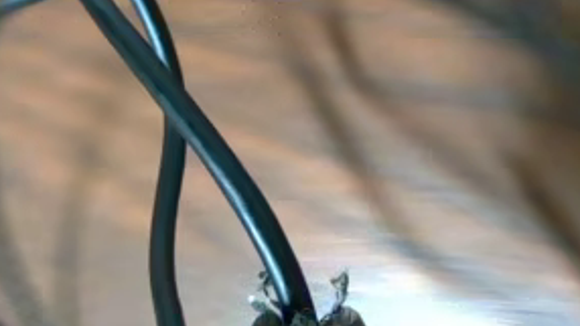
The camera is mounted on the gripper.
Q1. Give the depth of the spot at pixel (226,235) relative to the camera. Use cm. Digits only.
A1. 18

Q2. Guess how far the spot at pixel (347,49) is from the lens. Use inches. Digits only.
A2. 6

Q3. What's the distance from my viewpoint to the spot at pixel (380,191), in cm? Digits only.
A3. 16

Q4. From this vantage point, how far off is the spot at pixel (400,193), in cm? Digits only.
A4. 16

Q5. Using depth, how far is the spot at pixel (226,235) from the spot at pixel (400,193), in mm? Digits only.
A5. 50

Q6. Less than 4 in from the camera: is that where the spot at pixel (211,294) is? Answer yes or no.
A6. no

